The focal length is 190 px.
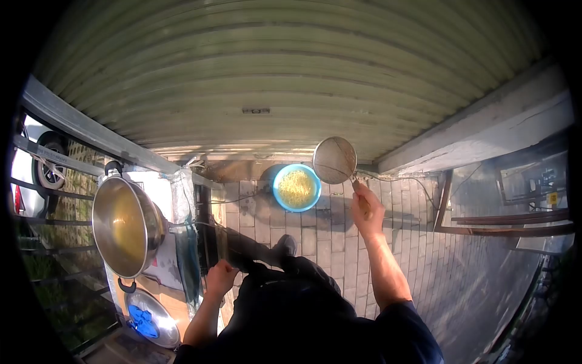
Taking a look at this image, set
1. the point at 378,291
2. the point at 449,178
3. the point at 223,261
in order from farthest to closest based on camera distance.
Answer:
the point at 449,178 > the point at 223,261 > the point at 378,291

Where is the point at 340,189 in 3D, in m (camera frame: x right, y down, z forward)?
(0.362, 0.093, 1.514)

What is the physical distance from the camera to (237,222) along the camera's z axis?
1405 mm

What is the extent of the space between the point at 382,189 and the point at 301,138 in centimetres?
100.7

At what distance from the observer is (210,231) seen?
109.1cm

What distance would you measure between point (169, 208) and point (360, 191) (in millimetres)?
677

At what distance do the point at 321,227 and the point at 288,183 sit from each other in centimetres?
46.0

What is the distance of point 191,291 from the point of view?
573 mm

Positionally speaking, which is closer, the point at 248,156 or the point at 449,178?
the point at 248,156

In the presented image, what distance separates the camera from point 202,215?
1008 millimetres

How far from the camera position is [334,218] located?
1501mm

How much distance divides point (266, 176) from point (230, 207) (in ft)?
1.258

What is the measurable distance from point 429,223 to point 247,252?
6.283ft

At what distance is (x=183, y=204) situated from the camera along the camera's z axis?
621mm

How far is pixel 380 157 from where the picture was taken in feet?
4.675

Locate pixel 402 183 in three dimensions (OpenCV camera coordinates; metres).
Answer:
(1.062, 0.050, 1.666)

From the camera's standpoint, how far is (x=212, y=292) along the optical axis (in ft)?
1.381

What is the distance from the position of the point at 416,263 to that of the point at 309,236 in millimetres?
1282

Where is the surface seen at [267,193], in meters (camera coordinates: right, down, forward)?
(-0.235, 0.117, 1.459)

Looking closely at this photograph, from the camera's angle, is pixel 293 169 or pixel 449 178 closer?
pixel 293 169

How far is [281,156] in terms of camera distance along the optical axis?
1.421m

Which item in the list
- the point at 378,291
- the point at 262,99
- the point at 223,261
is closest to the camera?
the point at 378,291
